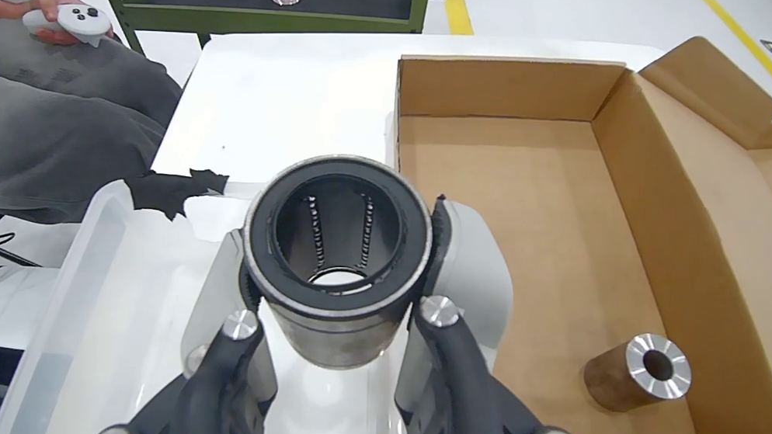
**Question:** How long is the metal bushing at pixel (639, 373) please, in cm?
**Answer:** 6.3 centimeters

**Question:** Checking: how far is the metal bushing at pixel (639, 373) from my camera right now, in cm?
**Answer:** 20.5 centimeters

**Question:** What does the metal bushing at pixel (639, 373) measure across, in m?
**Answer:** 0.040 meters

